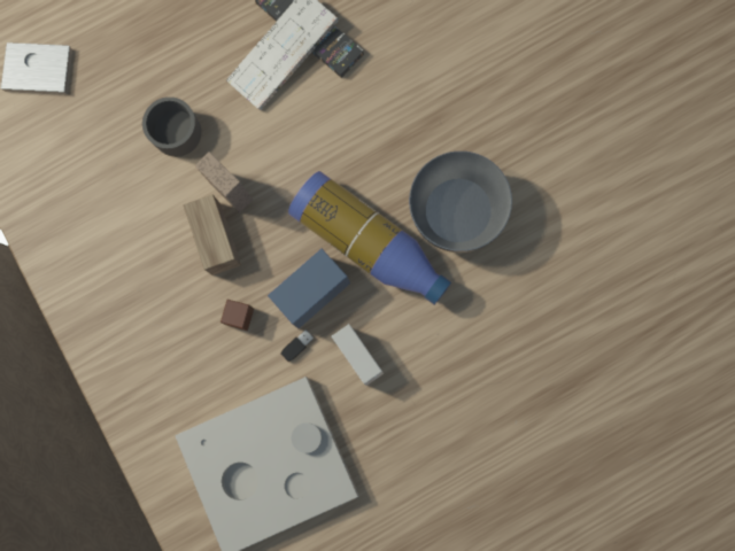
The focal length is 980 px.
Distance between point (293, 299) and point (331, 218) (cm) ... 9 cm
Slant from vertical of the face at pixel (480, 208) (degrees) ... 90°
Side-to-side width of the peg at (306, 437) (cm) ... 3 cm
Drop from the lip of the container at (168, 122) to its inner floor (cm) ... 3 cm
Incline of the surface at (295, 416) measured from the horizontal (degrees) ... 0°
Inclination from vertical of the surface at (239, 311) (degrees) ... 89°
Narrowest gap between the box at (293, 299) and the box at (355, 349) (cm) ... 3 cm
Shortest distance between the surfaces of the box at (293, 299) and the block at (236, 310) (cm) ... 2 cm
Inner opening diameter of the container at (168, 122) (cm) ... 5 cm
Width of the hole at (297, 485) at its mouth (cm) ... 3 cm
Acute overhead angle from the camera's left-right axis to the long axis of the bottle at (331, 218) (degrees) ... 37°
